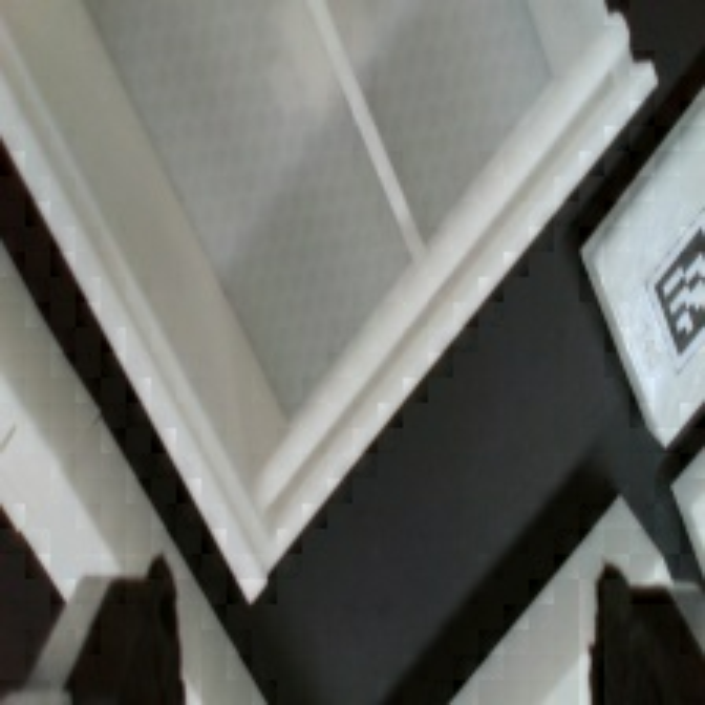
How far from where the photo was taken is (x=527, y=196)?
0.136 meters

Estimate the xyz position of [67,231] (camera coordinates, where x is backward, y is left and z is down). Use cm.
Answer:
(-12.6, 7.3, -1.6)

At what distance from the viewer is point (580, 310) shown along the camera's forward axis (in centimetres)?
19.7

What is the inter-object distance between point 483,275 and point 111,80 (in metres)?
0.129

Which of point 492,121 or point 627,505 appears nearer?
point 492,121

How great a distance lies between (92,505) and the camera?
0.563 ft

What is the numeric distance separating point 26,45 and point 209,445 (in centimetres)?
7.5

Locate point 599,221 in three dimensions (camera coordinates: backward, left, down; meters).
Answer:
(-0.191, -0.093, -0.027)

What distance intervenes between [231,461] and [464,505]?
10.6 cm

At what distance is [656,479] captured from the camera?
21.0 centimetres

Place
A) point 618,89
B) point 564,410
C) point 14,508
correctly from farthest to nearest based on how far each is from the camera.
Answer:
point 564,410 > point 14,508 > point 618,89

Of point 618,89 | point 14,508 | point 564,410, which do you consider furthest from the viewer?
point 564,410

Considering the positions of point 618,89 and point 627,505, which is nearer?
point 618,89

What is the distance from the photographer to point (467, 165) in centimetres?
18.4

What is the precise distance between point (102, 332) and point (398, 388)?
120 millimetres

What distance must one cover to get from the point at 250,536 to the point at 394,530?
0.272ft

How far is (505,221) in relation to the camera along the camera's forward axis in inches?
5.41

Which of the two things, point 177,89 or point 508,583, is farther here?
point 508,583

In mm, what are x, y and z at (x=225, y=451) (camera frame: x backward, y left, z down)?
(-140, 37, 17)

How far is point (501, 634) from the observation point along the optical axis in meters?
0.218

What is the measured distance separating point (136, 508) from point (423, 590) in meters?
0.116

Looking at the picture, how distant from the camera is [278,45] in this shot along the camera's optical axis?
0.176 meters

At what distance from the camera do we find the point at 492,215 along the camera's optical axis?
0.137 metres
